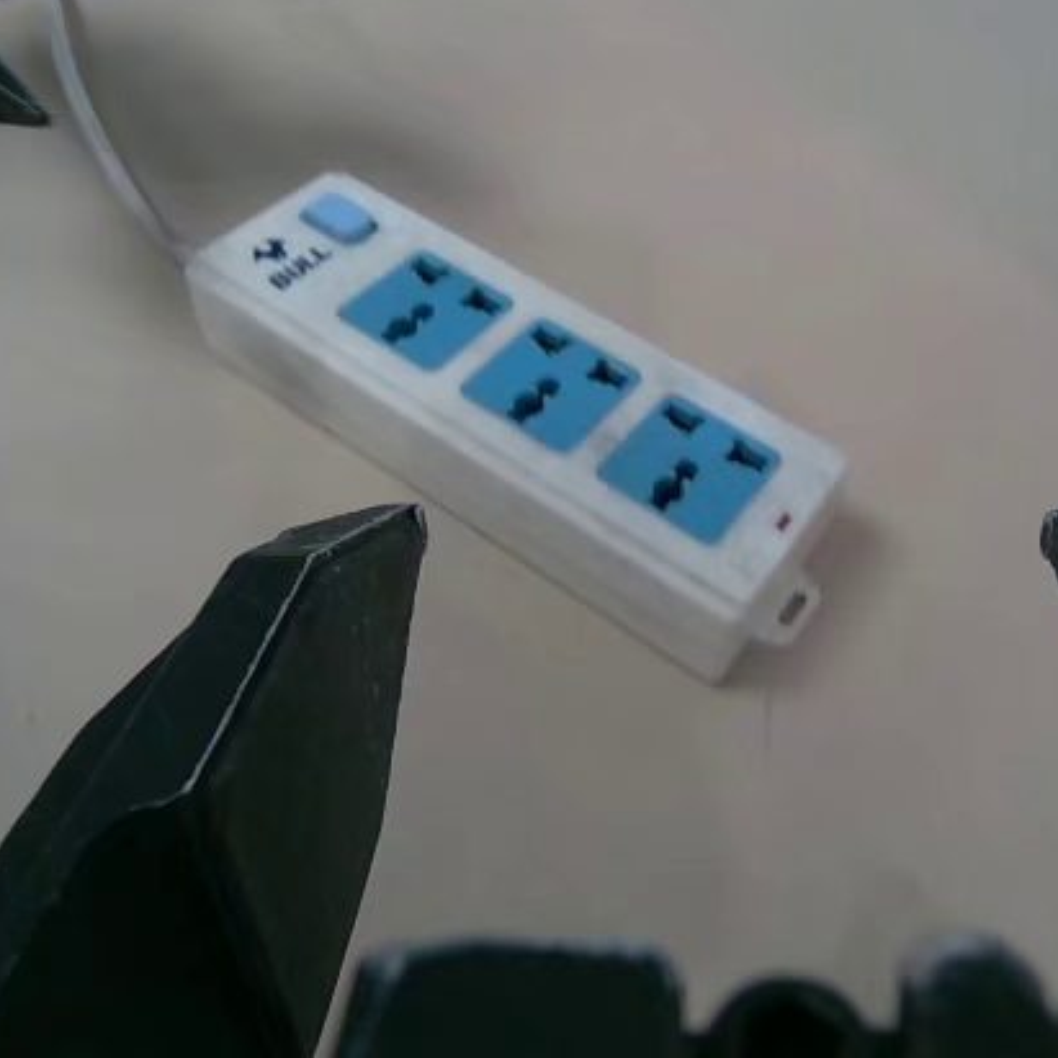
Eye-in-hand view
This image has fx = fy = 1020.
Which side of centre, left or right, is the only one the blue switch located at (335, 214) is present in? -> Left
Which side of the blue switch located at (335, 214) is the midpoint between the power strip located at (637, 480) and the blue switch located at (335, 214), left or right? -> Right
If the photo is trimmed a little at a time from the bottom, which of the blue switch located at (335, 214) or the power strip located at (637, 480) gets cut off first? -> The power strip
